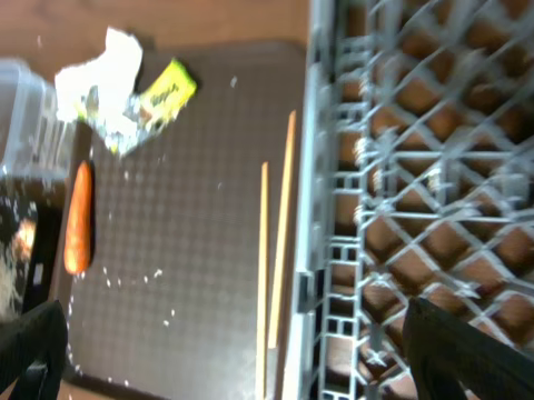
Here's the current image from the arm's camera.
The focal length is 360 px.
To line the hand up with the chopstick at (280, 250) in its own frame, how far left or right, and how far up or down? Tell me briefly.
The gripper should go 4.0cm right and 12.8cm down.
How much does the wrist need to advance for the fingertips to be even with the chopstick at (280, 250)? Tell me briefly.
23.7cm more.
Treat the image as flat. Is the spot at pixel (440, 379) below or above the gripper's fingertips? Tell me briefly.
In the image, the spot at pixel (440, 379) is below the gripper's fingertips.
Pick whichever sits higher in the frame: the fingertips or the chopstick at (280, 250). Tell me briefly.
The chopstick at (280, 250) is higher in the frame.
